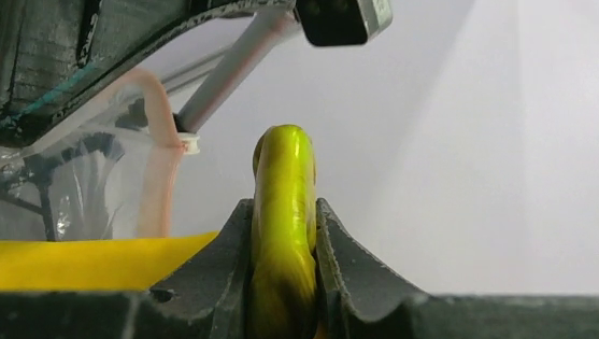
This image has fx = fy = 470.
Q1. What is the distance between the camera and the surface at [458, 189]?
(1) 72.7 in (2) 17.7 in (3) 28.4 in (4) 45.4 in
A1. 3

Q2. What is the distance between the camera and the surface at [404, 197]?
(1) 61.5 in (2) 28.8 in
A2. 2

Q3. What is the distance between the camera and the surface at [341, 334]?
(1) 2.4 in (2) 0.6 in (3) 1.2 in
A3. 1

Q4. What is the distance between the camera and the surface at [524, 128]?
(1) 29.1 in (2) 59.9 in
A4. 1

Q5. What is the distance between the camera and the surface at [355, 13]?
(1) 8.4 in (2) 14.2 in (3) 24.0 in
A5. 1

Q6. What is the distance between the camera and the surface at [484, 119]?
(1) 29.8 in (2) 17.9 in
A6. 1

